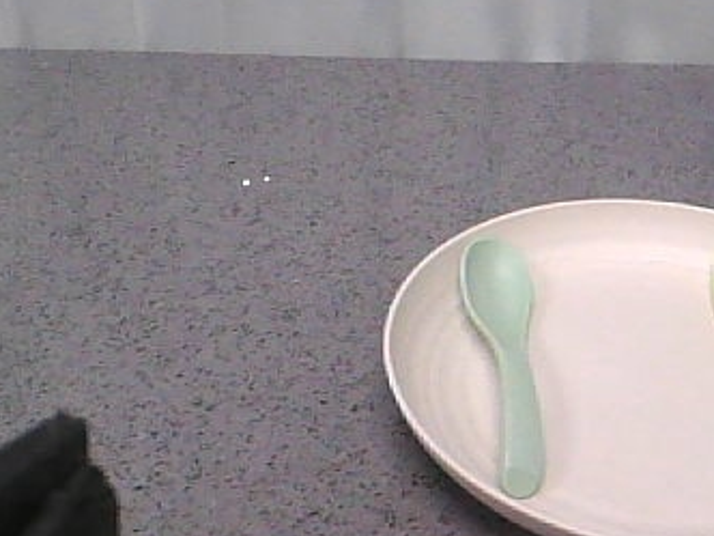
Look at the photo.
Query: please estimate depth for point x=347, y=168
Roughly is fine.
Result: Around 24 inches.
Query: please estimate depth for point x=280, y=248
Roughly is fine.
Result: Around 21 inches.
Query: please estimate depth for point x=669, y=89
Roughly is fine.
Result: Around 27 inches.
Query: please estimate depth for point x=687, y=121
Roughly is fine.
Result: Around 26 inches.
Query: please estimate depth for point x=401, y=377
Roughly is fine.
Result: Around 16 inches.
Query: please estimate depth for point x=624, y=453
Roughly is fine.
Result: Around 16 inches.
